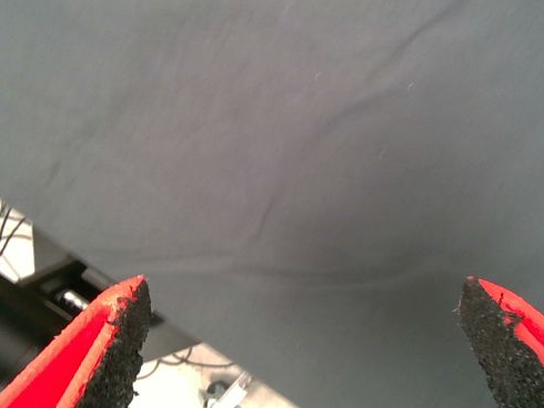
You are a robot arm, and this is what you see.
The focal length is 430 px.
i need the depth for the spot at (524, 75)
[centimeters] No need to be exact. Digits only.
20

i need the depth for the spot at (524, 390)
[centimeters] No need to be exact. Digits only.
8

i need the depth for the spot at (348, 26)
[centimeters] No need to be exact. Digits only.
20

